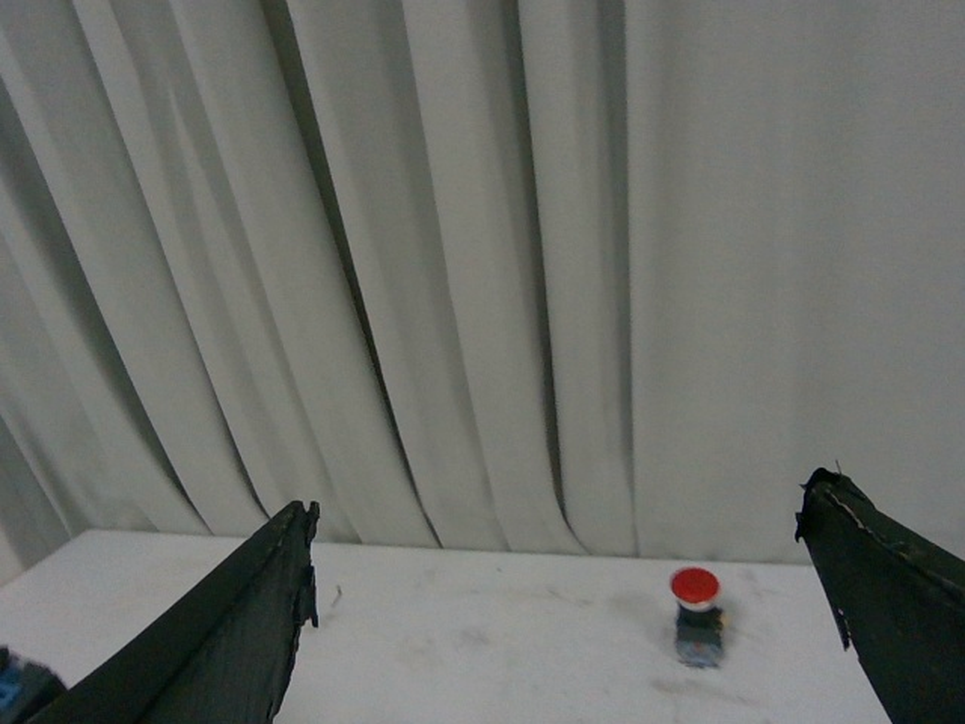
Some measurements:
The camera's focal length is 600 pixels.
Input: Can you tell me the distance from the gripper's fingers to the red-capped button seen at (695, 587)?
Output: That's about 43.9 cm.
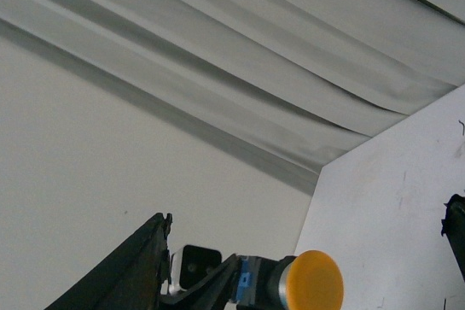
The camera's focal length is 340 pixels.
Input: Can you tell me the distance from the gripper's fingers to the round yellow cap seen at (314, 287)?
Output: That's about 9.7 cm.
